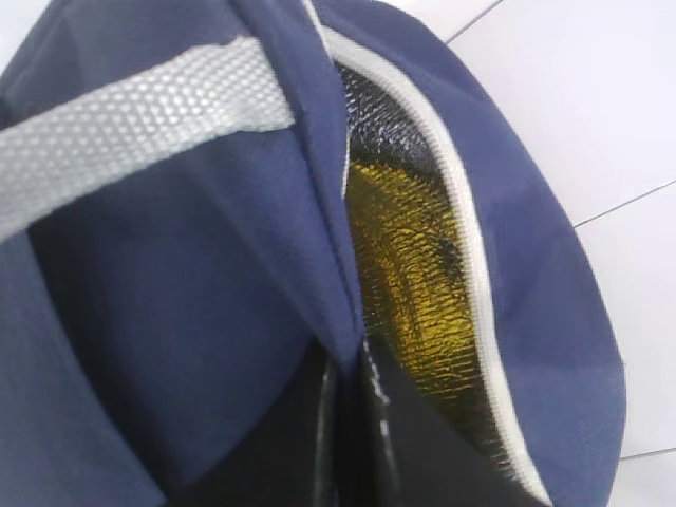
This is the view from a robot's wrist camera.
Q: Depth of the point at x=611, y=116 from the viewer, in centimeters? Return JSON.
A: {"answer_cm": 72.1}
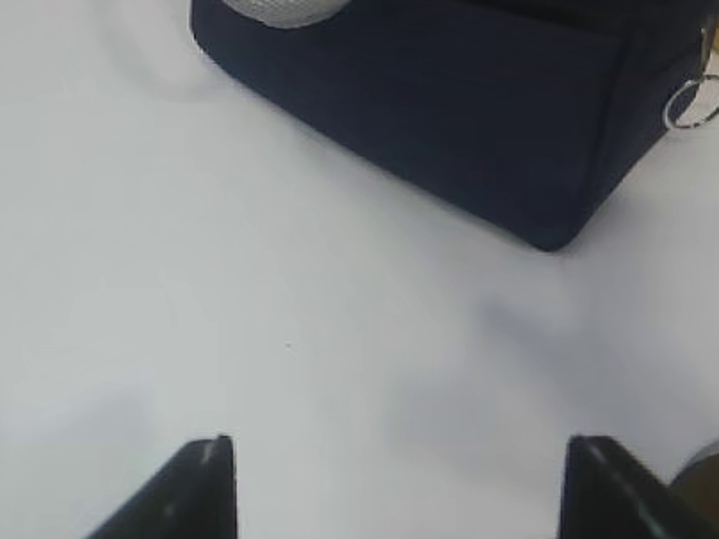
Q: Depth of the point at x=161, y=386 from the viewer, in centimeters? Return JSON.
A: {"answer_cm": 30.9}
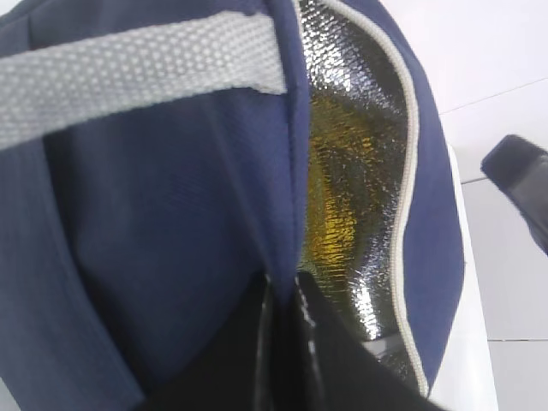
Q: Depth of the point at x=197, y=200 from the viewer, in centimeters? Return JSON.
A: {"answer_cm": 10.6}
